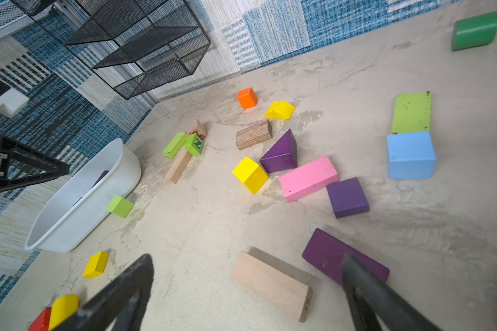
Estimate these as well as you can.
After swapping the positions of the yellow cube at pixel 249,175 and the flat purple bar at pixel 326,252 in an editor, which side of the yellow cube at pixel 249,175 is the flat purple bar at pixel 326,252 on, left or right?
Left.

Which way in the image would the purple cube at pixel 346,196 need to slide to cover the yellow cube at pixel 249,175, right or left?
Left.

